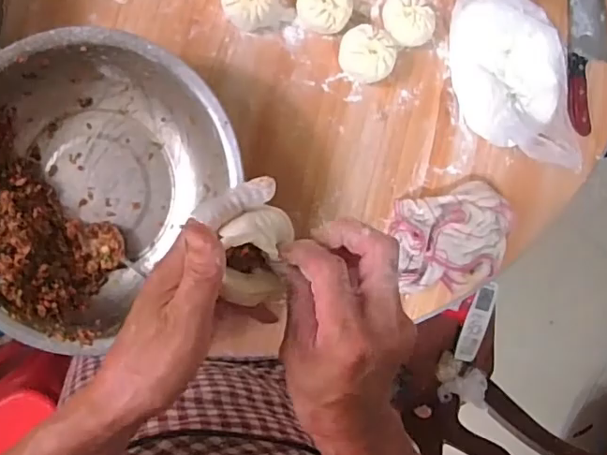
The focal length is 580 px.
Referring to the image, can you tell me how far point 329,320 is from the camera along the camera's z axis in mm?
325

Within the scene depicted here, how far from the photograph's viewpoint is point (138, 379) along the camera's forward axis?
0.30 m

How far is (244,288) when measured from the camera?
360mm

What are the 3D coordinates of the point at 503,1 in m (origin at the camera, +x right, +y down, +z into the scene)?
(0.265, -0.277, 0.664)

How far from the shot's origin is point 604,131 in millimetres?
740

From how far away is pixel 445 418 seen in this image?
1.02 metres

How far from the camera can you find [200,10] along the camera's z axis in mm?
645

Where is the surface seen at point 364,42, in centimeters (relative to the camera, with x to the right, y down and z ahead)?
(7.4, -21.1, 64.2)

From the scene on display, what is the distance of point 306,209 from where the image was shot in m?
0.69

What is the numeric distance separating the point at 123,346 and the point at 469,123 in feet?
1.77

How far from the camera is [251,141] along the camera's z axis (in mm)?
668

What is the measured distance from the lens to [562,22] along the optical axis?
71.9 centimetres

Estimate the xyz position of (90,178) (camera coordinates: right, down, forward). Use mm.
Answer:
(-246, -55, 637)

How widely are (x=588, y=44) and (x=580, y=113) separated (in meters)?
0.11
